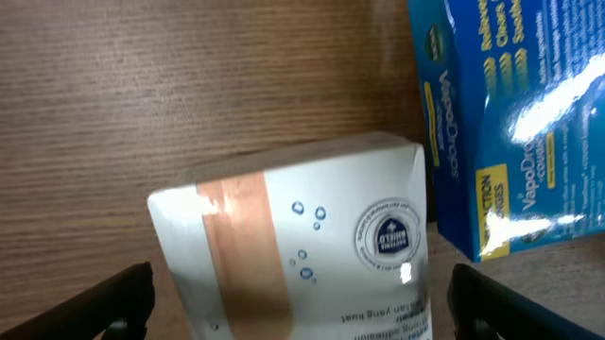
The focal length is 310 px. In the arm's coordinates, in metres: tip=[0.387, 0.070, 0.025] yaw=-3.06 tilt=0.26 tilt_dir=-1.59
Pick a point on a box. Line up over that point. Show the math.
Box: at (511, 59)
Where the gripper would land: (300, 279)
Offset right in the image ≈ 0.063 m
Offset up in the image ≈ 0.067 m
Image right, in the arm's axes = (cos(yaw), sin(yaw)) = (cos(-3.06), sin(-3.06)) = (-0.997, -0.082)
Image up, in the arm's axes = (-sin(yaw), cos(yaw)) = (0.082, -0.997)
Move = offset right × image right + offset up × image up = 0.063 × (-0.997, -0.082) + 0.067 × (0.082, -0.997) = (-0.057, -0.072) m
Target = tip + move = (0.387, 0.070) + (-0.057, -0.072) = (0.330, -0.002) m
Distance to move = √((-0.057)² + (-0.072)²) = 0.092 m
Already lined up (within 0.02 m)? 0.092 ≥ 0.02, so no
